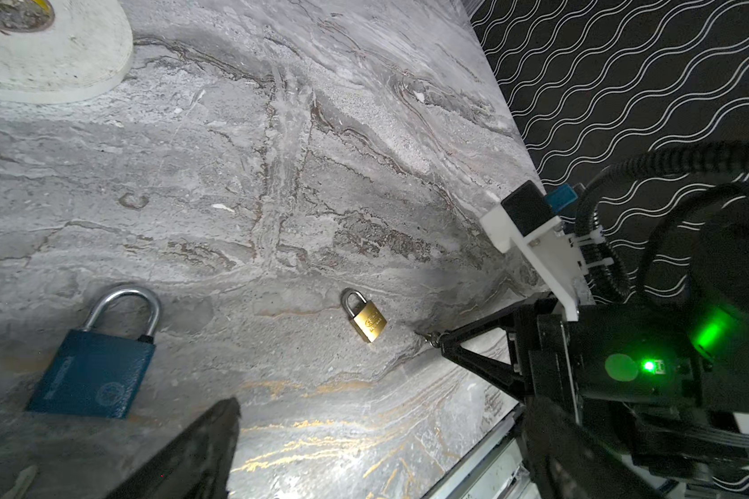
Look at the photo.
- To bring the camera into contact with one of the brass padlock at pixel 369,322 or the blue padlock at pixel 95,373, which needs more travel?
- The brass padlock
- If the brass padlock at pixel 369,322 were nudged slightly to the left from the camera's view, would the brass padlock at pixel 369,322 and the blue padlock at pixel 95,373 end up closer together or further apart?
- Closer together
- To slide the blue padlock at pixel 95,373 until it touches the brass padlock at pixel 369,322, which way, right or left, must the blue padlock at pixel 95,373 be pushed as seen in the image?
- Right
